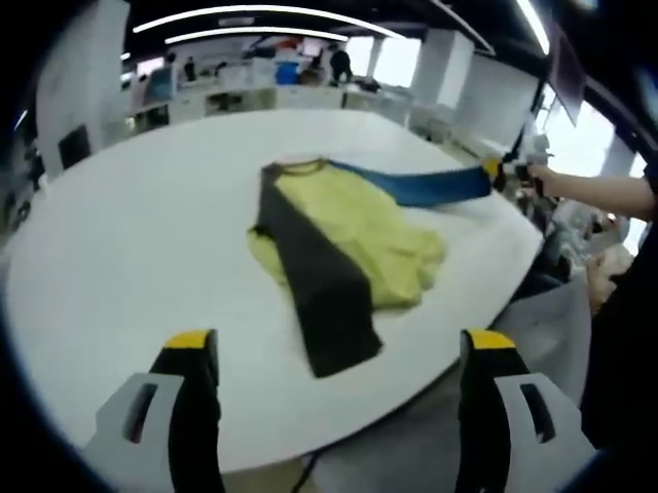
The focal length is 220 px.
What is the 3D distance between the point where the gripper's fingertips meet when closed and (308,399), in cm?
13.0

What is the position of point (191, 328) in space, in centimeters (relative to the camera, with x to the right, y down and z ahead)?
(-17.6, 10.5, 20.6)

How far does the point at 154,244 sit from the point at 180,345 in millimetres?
319

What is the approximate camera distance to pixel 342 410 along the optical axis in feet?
0.58

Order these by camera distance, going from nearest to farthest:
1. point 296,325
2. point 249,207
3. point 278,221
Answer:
point 296,325 → point 278,221 → point 249,207

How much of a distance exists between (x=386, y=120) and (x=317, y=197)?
0.97 metres

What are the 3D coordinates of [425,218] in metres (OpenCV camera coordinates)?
(0.190, -0.050, 0.445)

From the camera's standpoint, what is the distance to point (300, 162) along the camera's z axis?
20.27 inches

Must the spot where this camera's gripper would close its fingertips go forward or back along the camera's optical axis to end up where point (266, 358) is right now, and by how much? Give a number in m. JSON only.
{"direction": "forward", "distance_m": 0.082}

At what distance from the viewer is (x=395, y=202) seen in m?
0.46

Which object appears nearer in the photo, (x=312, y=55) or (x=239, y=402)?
(x=239, y=402)

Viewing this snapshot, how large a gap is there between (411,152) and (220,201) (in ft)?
2.25

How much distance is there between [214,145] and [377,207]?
0.53 metres

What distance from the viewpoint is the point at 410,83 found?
3657 millimetres

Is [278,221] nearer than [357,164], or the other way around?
[278,221]

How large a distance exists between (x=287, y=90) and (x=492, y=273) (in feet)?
7.93

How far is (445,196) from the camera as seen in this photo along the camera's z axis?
467 mm

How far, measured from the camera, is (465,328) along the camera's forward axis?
268mm

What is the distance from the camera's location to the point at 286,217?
0.35 meters

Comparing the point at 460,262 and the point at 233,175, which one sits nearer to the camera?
the point at 460,262

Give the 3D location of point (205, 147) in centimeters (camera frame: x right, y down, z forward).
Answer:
(-40.7, -29.0, 53.9)

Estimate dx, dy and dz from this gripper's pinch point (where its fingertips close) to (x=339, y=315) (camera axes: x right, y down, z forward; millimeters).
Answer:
(5, 35, 119)

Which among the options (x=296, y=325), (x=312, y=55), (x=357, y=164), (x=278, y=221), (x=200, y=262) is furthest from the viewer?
(x=312, y=55)

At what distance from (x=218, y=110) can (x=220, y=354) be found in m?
4.66

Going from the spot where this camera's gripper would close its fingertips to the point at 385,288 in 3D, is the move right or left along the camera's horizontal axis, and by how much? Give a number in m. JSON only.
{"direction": "right", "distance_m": 0.063}

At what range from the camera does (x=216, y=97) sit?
3.16 m

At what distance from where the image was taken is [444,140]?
2908 mm
